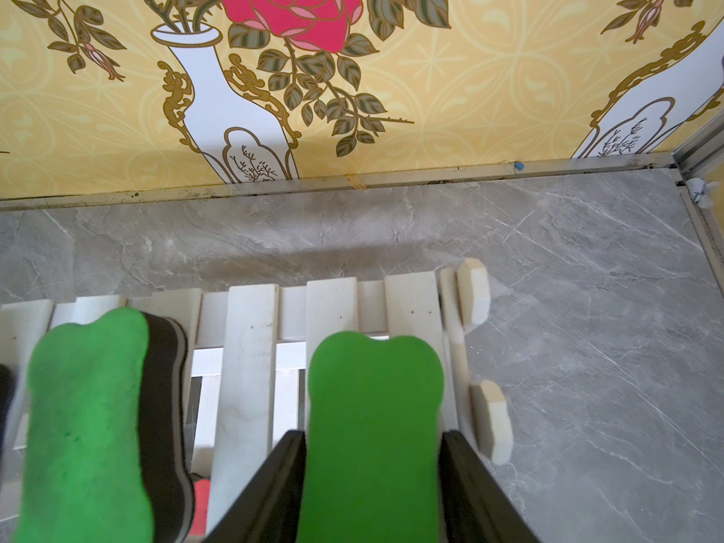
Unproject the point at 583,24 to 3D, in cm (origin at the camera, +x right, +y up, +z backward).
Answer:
(22.1, 23.2, -30.4)

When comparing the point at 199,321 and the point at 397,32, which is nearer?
the point at 199,321

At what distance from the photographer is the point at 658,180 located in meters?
0.437

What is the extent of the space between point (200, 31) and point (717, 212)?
2.326 ft

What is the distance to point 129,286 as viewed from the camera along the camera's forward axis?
0.436 meters

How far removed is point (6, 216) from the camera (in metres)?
0.489

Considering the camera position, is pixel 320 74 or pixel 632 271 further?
pixel 632 271

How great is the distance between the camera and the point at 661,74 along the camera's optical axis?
0.353 meters

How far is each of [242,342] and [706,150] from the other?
65.8 centimetres

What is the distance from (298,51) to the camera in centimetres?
32.4

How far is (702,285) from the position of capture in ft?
1.273

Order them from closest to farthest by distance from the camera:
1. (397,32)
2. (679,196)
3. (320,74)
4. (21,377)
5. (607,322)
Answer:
(21,377)
(397,32)
(320,74)
(607,322)
(679,196)

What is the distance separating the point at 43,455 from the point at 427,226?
0.414 m

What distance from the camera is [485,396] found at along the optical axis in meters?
0.091

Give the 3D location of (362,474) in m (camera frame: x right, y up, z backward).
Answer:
(0.000, -0.051, -0.082)

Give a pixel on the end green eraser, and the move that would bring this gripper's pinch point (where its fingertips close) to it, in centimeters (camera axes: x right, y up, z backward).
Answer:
(373, 384), offset (0.2, 2.0, 0.4)

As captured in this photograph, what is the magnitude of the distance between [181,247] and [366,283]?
427 mm

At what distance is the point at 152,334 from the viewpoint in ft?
0.332
